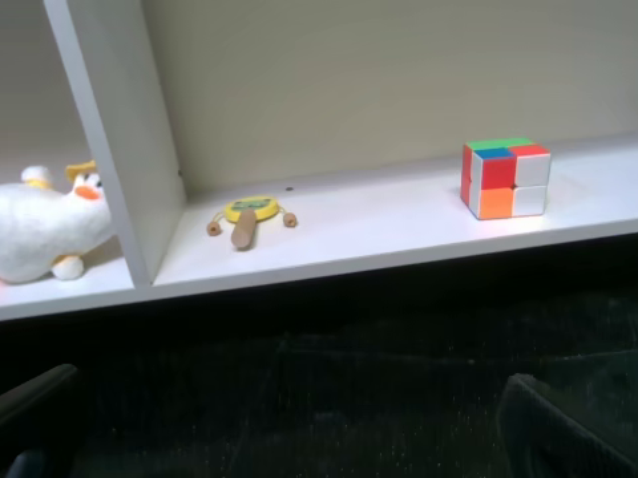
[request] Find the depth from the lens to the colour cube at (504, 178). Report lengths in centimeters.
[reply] 33.3
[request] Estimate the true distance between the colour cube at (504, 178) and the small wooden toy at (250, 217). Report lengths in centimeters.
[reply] 20.2
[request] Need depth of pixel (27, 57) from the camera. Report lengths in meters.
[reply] 0.353
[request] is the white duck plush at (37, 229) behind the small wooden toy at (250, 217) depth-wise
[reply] No
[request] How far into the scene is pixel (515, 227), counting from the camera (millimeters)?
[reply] 337
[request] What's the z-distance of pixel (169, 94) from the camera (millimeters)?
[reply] 393
